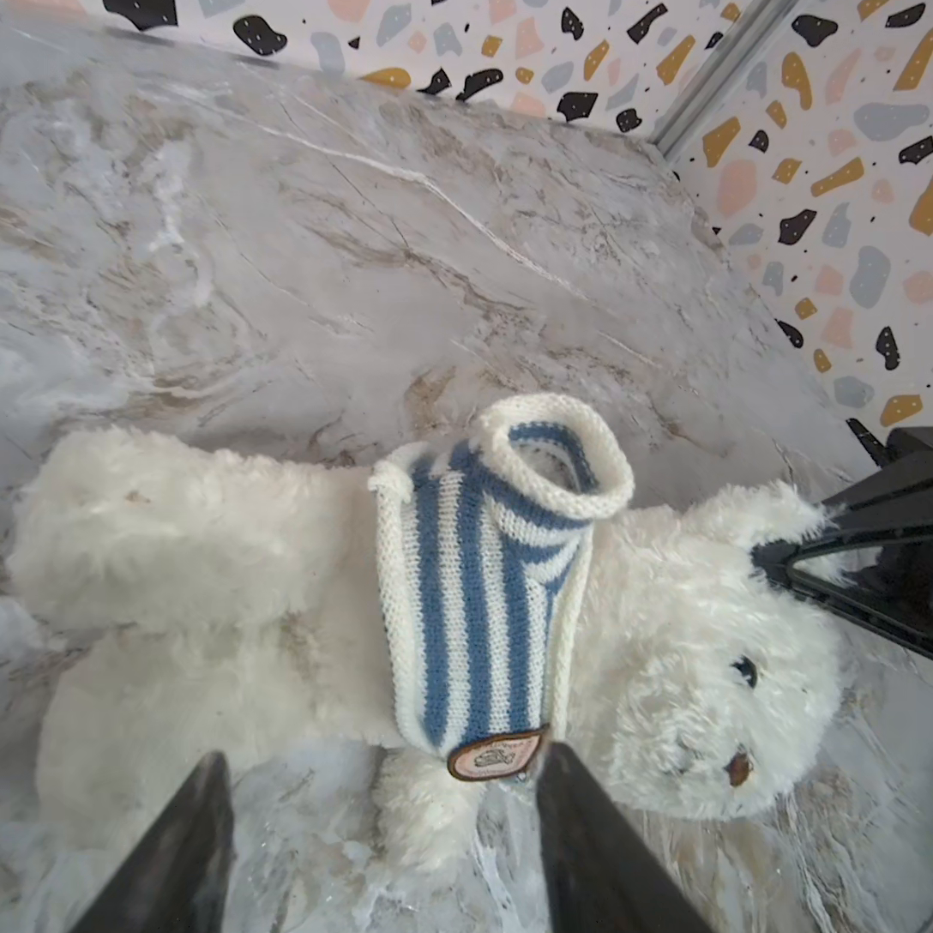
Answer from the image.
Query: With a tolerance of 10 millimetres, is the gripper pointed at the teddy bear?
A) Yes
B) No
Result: B
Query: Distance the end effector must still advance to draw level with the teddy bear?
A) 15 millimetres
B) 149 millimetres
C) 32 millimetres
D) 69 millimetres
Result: D
